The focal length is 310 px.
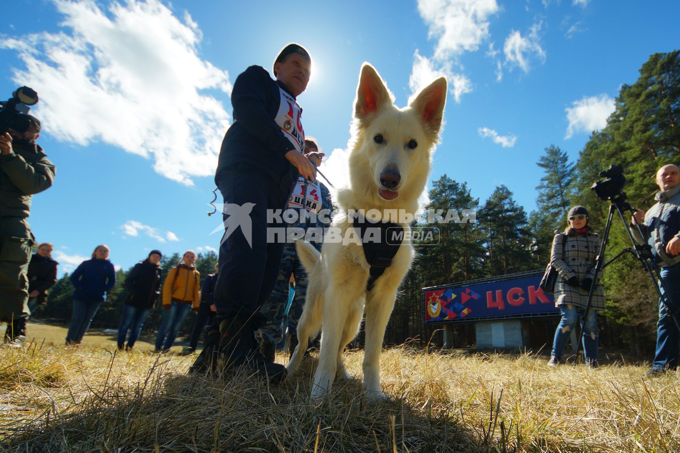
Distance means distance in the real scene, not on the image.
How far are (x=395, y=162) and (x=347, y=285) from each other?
1105 mm

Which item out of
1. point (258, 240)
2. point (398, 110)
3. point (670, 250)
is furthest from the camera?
point (670, 250)

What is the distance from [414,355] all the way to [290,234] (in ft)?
9.14

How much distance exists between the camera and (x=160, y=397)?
138 cm

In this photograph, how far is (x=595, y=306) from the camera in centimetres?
470

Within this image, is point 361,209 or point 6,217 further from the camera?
point 6,217

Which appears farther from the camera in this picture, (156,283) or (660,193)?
(156,283)

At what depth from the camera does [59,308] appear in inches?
2694

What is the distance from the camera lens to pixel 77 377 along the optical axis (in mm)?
2109

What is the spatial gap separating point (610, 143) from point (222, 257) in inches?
1297

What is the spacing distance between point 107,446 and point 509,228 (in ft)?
118

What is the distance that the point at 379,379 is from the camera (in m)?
2.40

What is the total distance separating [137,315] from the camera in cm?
752

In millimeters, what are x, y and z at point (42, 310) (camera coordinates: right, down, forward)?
(-66849, 18992, 70000)

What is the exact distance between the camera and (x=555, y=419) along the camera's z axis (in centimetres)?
154

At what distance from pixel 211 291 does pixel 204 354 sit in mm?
6505

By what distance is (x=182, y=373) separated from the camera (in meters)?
2.30

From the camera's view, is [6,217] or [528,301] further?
[528,301]

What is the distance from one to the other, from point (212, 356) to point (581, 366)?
4.86 m

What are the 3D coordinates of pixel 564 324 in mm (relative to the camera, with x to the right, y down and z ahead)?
(3401, 1490, 4719)

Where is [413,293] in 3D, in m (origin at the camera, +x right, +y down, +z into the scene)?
(6.65, 6.05, 28.05)

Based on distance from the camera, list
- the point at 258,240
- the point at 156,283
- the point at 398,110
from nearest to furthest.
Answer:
the point at 258,240 → the point at 398,110 → the point at 156,283

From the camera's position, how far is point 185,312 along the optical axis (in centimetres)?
828
